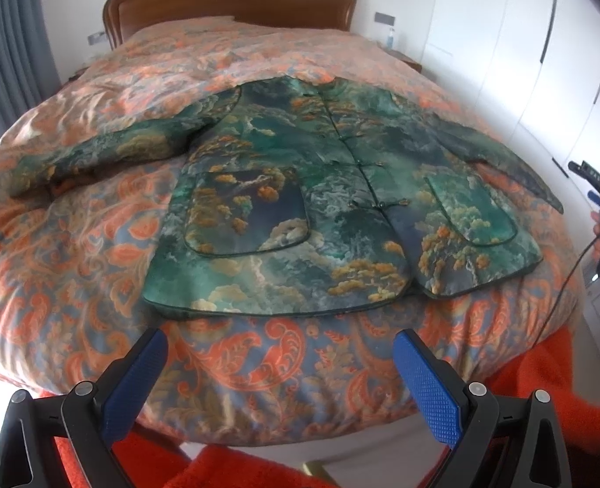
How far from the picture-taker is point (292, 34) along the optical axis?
1.216 meters

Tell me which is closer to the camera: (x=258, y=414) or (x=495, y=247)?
(x=258, y=414)

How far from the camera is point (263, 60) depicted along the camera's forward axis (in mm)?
824

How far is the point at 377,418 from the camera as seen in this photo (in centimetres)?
25.3

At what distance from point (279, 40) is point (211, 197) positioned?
1.265 m

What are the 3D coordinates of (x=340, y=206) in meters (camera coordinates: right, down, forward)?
(0.049, -0.045, 0.323)

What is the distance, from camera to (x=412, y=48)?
181.8 centimetres

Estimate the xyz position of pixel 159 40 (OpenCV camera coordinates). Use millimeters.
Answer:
(-734, -1141, 1015)

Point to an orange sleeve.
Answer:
(580, 420)

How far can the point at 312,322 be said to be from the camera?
25.4 centimetres

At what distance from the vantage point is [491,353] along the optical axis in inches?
10.64

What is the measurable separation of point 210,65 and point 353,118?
0.612 meters

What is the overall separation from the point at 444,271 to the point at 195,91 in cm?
64.2

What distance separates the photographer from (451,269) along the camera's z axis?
0.931ft

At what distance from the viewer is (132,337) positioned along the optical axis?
0.223m

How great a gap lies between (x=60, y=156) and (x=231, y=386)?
0.508 metres

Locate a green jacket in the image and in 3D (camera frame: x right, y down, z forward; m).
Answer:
[325, 209], at (0.031, -0.040, 0.316)

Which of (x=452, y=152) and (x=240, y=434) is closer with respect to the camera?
(x=240, y=434)

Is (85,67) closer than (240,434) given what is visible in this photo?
No
